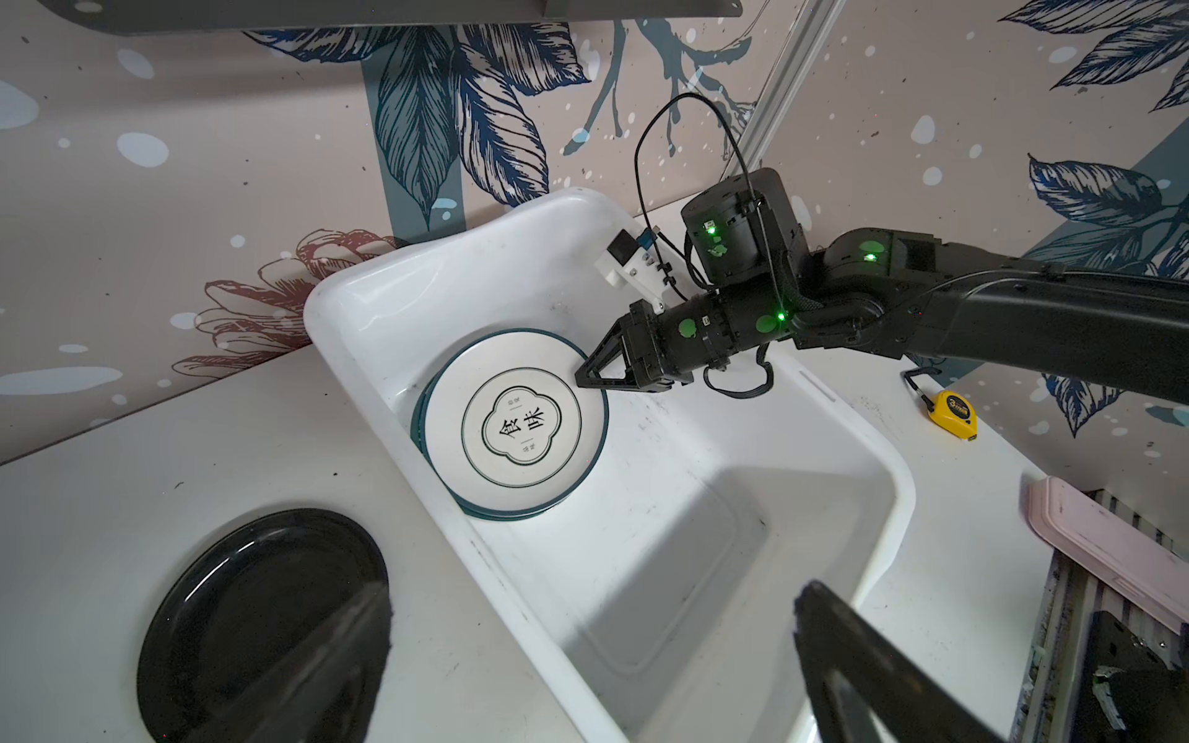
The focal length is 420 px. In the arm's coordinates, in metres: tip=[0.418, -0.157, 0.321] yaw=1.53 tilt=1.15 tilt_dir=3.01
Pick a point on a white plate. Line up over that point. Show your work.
White plate: at (514, 437)
Where the gripper would land: (509, 689)
Gap right in the image ≈ -0.019 m
Gap up in the image ≈ 0.191 m
Image right, in the arm's axes = (cos(yaw), sin(yaw)) = (cos(1.53), sin(1.53)) = (0.041, 0.999)
Image up, in the arm's axes = (-sin(yaw), cos(yaw)) = (-0.999, 0.041)
Move = gap right · image right + gap up · image up = -0.019 · (0.041, 0.999) + 0.191 · (-0.999, 0.041) = (-0.192, -0.011) m
Goal = tip + move = (0.418, -0.157) + (-0.192, -0.011) = (0.226, -0.168) m
Length of the move = √((-0.192)² + (-0.011)²) = 0.192 m
Already lined up (within 0.02 m)? 0.192 ≥ 0.02, so no
